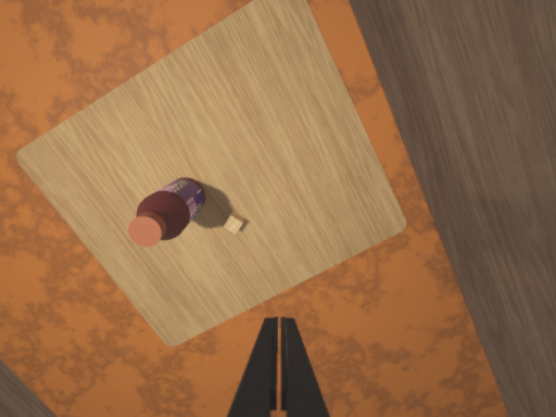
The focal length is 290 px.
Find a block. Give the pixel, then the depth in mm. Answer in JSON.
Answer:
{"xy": [234, 223], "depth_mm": 398}

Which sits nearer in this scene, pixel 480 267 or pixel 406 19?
pixel 406 19

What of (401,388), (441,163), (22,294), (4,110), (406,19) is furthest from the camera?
(441,163)

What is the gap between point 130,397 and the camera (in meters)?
0.500

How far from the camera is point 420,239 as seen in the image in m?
0.436

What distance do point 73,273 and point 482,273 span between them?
1.450 metres

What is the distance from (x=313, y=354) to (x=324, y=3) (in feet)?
1.663

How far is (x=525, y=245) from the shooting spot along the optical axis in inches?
48.20

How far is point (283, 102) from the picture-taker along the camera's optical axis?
14.80 inches

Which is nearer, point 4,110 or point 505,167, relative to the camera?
point 4,110

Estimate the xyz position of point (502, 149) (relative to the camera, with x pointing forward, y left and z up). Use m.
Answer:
(1.110, -0.852, 0.225)

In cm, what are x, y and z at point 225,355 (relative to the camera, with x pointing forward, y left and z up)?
(48.2, 8.7, -24.3)

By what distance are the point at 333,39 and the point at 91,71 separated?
301 mm

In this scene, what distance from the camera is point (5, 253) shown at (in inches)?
16.63

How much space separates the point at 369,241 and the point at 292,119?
8.19 inches

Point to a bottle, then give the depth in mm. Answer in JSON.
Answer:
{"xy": [166, 212], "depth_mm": 289}

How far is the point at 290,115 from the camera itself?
380mm

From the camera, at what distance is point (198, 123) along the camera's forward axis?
38.0 cm

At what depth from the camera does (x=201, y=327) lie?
46.4cm
